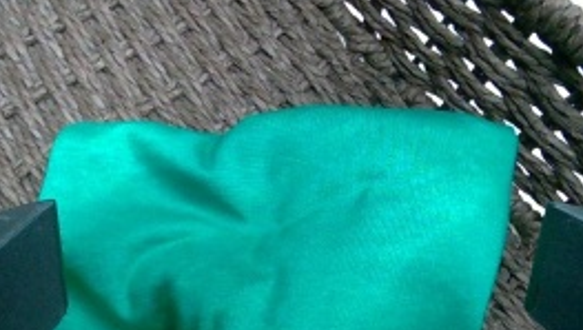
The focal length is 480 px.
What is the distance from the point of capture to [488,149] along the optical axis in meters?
0.135

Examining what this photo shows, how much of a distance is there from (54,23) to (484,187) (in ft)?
0.562

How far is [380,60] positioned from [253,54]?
0.167 feet

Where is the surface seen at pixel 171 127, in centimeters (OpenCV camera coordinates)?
(-3.7, -1.1, 14.6)

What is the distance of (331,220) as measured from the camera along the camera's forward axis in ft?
0.403

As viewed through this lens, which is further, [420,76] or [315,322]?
[420,76]

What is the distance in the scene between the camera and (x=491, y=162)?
133mm

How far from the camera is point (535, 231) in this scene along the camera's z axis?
0.178 metres

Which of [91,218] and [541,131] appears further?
[541,131]

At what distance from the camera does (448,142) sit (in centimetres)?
13.2

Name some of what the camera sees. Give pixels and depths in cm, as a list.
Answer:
- bright green cloth bag (271, 273): 11.7 cm

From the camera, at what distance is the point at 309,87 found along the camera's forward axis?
0.192 m

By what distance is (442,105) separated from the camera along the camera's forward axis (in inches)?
7.38

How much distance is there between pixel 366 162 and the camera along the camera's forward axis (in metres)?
0.129

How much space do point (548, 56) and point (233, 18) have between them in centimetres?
11.6

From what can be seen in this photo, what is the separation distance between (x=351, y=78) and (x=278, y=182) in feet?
0.263

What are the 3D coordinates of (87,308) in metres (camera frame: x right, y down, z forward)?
(-0.054, 0.038, 0.122)

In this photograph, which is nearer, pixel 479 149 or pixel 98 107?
pixel 479 149
